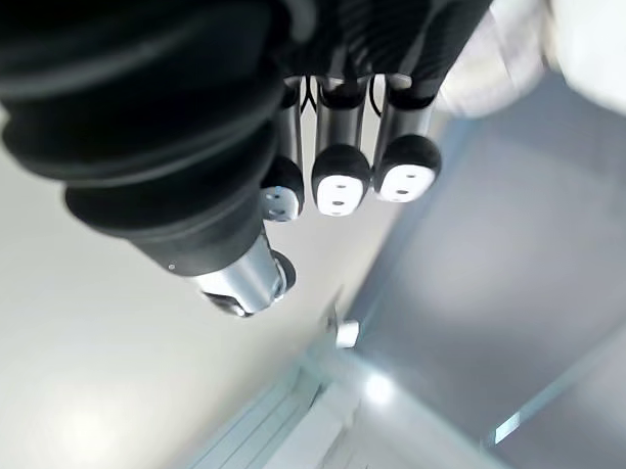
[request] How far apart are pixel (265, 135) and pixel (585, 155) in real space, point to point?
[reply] 51.8 inches
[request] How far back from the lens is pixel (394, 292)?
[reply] 55.7 inches
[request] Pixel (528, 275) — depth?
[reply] 44.2 inches
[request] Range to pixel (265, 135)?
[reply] 2.7 inches
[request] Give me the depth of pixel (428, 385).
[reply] 53.2 inches
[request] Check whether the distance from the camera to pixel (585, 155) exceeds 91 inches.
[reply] No
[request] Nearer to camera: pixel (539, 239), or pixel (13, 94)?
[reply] Pixel (13, 94)
